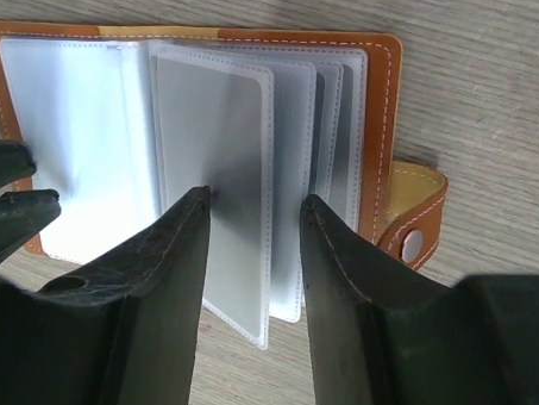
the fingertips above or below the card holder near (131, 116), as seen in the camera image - Below.
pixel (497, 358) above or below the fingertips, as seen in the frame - Below.
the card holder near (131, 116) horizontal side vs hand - Left.
